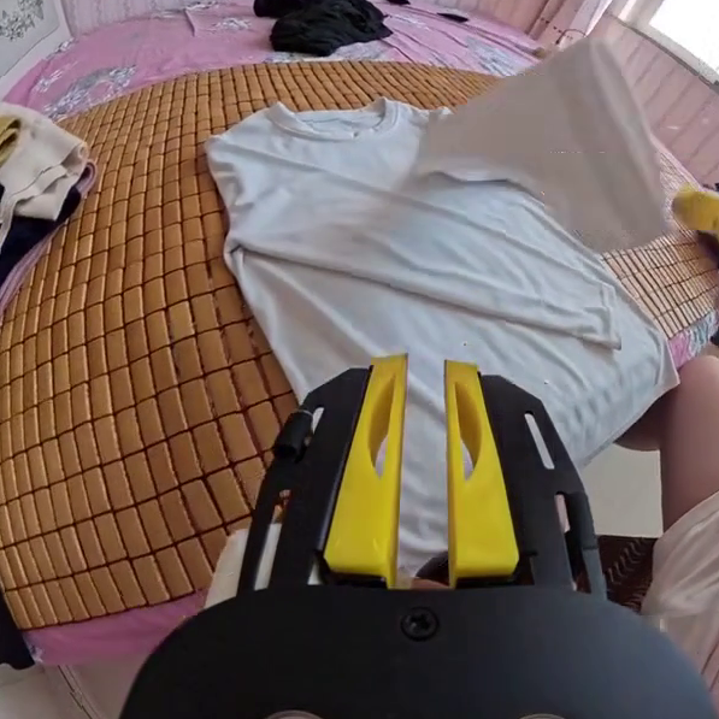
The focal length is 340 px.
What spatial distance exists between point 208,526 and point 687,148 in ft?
6.477

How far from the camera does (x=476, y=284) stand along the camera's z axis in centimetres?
31.7

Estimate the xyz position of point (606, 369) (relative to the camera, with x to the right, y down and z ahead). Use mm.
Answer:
(263, 11, 301)

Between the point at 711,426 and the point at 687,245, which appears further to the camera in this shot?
the point at 687,245

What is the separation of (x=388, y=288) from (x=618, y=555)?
419mm

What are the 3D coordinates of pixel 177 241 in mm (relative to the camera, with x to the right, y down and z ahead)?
(-186, -114, 311)

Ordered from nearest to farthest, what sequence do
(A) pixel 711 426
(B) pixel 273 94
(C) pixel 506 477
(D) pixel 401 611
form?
(D) pixel 401 611
(C) pixel 506 477
(A) pixel 711 426
(B) pixel 273 94

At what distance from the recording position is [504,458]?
0.077 meters

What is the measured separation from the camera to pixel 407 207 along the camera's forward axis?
0.356m

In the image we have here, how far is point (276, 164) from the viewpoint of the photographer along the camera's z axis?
0.360 m

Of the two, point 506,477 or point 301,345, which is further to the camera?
point 301,345

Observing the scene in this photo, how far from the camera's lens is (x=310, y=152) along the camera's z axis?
0.379 metres

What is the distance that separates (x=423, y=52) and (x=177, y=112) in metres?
0.622

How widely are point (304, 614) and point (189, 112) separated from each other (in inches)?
24.04

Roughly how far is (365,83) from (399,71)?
11.9cm

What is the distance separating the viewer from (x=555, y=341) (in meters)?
0.306

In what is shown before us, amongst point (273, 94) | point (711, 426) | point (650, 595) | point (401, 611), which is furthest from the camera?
point (273, 94)

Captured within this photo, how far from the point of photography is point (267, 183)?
34.3cm

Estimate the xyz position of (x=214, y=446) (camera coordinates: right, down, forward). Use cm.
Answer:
(-10.8, 6.2, 23.9)

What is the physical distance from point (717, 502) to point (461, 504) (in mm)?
353

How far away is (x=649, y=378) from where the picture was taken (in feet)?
1.052

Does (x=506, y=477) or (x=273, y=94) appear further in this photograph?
(x=273, y=94)

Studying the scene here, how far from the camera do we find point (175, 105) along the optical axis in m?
0.423
